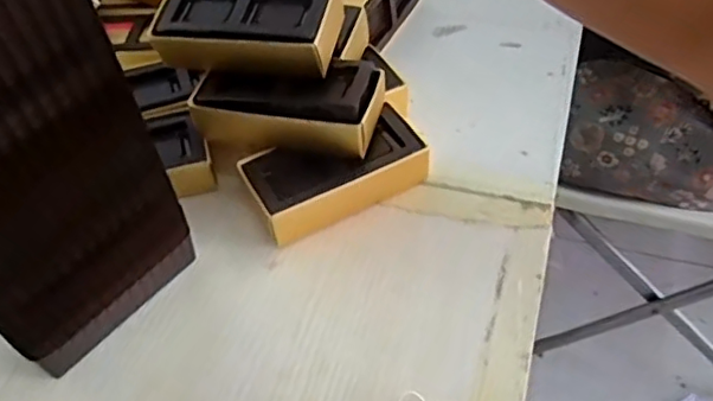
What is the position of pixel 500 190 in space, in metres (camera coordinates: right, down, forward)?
(0.096, -0.007, 0.467)

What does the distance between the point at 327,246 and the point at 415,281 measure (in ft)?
0.204

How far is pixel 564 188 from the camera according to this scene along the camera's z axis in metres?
0.850

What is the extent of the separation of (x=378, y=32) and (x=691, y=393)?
2.868 feet

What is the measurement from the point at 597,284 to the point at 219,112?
0.971 metres

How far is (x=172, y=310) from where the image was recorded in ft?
1.388

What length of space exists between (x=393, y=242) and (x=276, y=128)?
104 millimetres

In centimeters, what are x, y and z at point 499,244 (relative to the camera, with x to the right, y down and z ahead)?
(9.0, 2.8, 44.1)

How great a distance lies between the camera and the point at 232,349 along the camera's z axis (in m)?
0.405

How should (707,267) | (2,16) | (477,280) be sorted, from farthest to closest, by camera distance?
(707,267) > (477,280) > (2,16)

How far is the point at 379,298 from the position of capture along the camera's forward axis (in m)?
0.421

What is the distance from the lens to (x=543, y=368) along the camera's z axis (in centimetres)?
113.3

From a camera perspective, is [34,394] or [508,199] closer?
[34,394]

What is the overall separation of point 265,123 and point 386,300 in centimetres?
13.3

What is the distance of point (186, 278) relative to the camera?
1.428 ft

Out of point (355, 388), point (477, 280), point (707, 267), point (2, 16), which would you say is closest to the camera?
point (2, 16)

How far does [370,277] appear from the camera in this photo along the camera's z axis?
43.0 centimetres

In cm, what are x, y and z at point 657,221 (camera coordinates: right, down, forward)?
(36.6, 2.5, 84.7)

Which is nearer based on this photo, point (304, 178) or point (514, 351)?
point (514, 351)

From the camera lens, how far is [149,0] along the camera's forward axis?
0.577 meters

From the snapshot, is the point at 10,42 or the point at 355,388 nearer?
the point at 10,42

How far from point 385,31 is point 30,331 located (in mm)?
350

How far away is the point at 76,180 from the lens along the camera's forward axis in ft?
1.115
